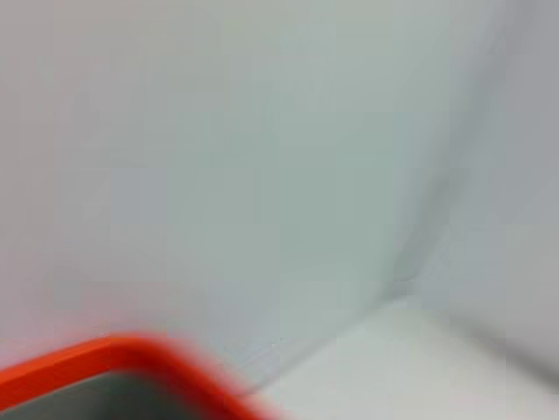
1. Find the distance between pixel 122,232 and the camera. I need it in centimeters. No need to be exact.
33 centimeters
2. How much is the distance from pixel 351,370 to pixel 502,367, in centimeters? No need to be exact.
24 centimeters
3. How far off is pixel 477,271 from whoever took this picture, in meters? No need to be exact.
0.80 meters
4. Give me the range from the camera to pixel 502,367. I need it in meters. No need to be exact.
0.76 meters
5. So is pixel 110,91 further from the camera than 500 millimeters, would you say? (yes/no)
no
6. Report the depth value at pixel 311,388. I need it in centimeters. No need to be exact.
63 centimeters
